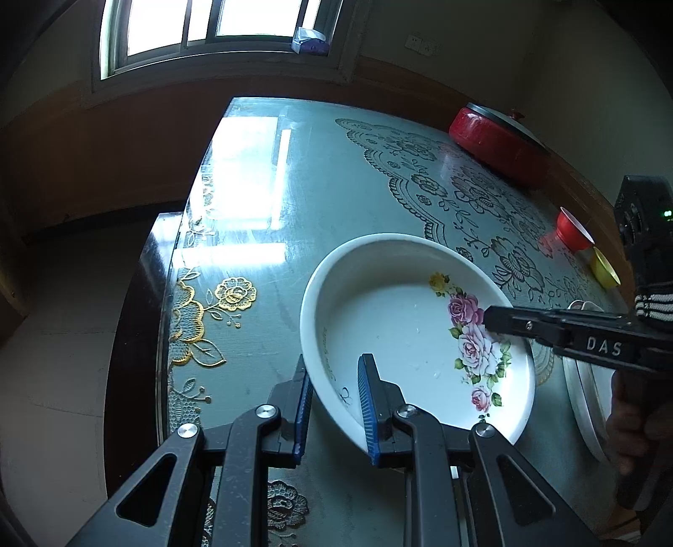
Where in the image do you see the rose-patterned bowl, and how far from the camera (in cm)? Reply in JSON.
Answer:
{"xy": [417, 337], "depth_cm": 15.6}

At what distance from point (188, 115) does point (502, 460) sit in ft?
4.62

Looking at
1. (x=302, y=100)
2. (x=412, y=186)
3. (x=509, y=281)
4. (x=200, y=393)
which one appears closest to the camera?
(x=200, y=393)

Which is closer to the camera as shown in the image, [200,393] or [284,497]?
[284,497]

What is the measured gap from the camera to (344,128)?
420mm

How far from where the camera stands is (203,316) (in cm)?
14.2

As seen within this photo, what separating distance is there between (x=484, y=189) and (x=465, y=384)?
42.1 cm

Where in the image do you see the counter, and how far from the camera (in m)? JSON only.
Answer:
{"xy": [295, 202], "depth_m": 0.229}

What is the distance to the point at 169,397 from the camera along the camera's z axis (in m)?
0.11

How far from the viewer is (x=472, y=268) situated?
0.17 metres

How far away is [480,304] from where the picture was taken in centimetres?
17.2

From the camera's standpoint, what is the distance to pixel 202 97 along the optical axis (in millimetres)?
815

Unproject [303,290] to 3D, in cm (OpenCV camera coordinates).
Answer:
(-2.1, -0.2, 17.0)

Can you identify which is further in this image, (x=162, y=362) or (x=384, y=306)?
(x=384, y=306)

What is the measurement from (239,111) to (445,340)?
1.763 ft

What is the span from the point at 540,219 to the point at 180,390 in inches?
26.01

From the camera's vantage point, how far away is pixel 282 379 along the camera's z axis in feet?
0.43

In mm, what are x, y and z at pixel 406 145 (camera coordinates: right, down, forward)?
(139, -290, 434)

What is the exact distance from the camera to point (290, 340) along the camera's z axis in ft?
0.48
